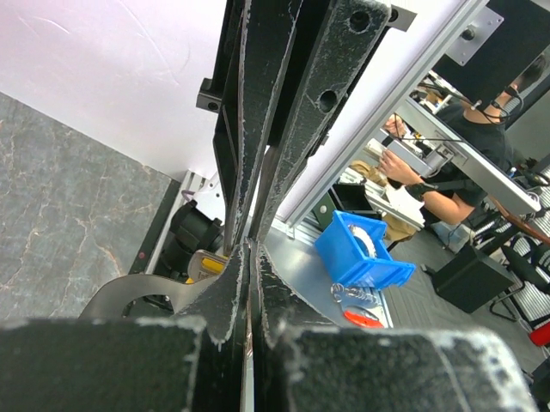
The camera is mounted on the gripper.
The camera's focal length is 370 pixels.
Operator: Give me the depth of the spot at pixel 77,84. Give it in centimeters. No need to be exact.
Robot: 77 centimeters, roughly.
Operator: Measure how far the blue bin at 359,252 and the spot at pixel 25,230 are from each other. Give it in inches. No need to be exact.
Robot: It's about 26 inches.
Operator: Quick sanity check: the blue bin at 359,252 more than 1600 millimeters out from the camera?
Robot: No
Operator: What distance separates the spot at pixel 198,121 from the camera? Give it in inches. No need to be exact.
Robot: The camera is 32 inches from the spot at pixel 198,121.
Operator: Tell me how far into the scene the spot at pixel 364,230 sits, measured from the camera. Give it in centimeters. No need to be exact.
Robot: About 101 centimeters from the camera.
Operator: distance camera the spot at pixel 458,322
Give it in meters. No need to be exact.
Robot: Around 2.96 meters.
